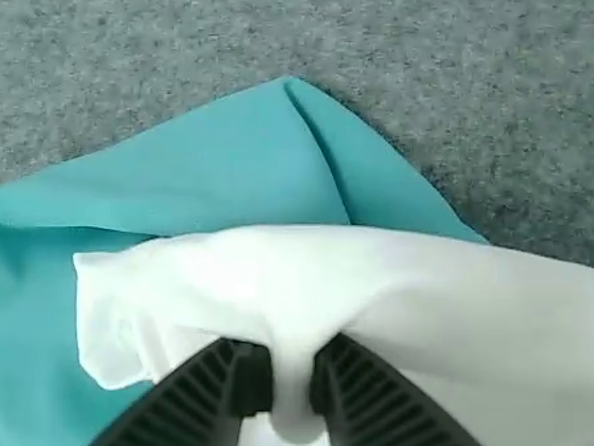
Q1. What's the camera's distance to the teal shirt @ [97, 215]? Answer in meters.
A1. Roughly 0.204 m from the viewpoint.

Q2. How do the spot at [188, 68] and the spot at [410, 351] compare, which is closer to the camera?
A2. The spot at [410, 351] is in front.

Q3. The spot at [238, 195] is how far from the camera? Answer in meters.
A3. I'd say 0.198 m.

